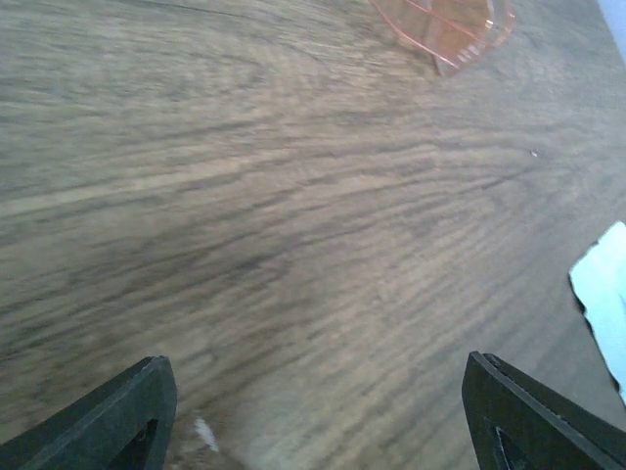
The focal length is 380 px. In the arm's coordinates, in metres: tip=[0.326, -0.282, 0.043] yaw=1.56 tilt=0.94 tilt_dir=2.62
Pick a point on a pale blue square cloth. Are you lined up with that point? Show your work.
Pale blue square cloth: at (599, 276)
Going straight down, the gripper lands at: (262, 378)
Error right in the picture ≈ 0.263 m
Error up in the picture ≈ 0.067 m
Picture right, in the arm's axes = (cos(yaw), sin(yaw)) = (cos(1.56), sin(1.56)) = (0.011, 1.000)
Picture up, in the arm's axes = (-sin(yaw), cos(yaw)) = (-1.000, 0.011)
Move = error right * picture right + error up * picture up = 0.263 * (0.011, 1.000) + 0.067 * (-1.000, 0.011) = (-0.064, 0.264) m
Target = tip + move = (0.326, -0.282) + (-0.064, 0.264) = (0.262, -0.018) m
Length of the move = sqrt((-0.064)^2 + 0.264^2) = 0.272 m
Lined up (within 0.02 m)? 0.272 >= 0.02, so no
